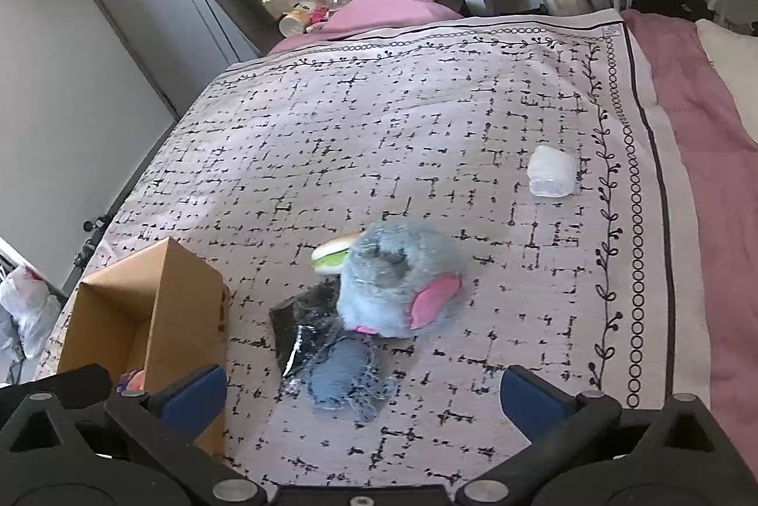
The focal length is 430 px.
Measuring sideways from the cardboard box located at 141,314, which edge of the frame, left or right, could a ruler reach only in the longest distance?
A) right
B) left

A

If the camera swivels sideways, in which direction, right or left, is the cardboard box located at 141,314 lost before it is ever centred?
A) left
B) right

B

